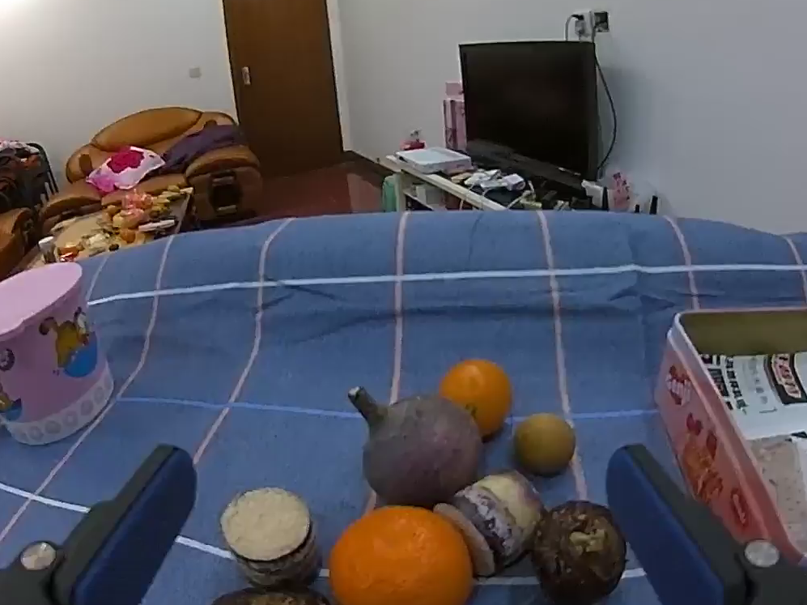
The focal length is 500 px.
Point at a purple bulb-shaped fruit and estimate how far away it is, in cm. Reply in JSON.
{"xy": [421, 448], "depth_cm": 17.7}
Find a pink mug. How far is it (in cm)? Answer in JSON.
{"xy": [32, 355], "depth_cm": 22.0}
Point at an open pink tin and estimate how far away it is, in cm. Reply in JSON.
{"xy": [712, 444], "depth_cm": 16.5}
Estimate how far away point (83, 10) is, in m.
2.937
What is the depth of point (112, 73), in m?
3.276
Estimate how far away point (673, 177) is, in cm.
128.4
